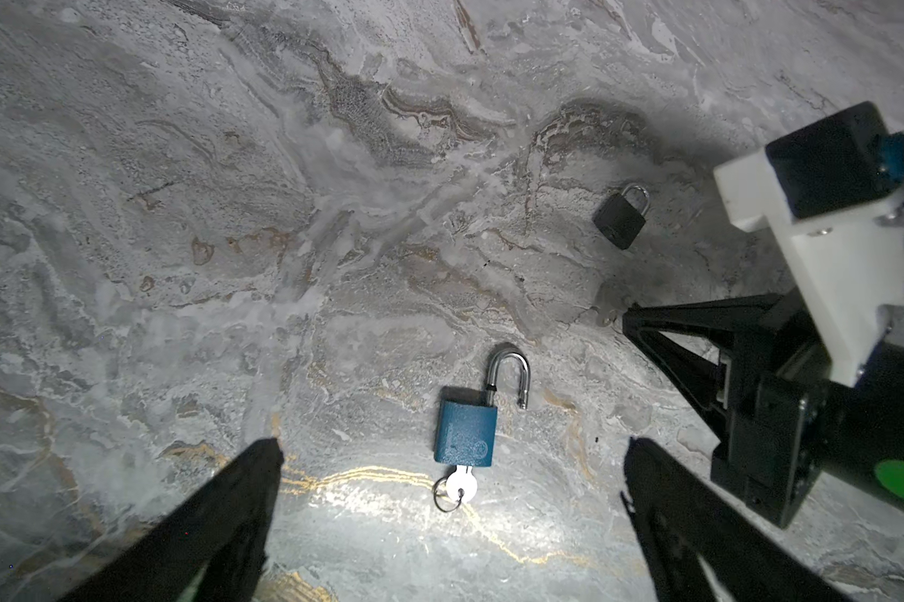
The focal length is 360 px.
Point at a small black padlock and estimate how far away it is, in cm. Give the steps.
Position in the image: (619, 220)
Opposite edges: (606, 199), (642, 226)
Size in the image = sqrt((642 - 606)^2 + (226 - 199)^2) = 45 px
Real size: about 3.5 cm
Depth = focal length * real size / size in the image = 360 * 3.5 / 45 = 28.0 cm
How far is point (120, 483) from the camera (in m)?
0.199
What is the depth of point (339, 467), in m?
0.222
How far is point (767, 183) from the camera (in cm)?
14.1
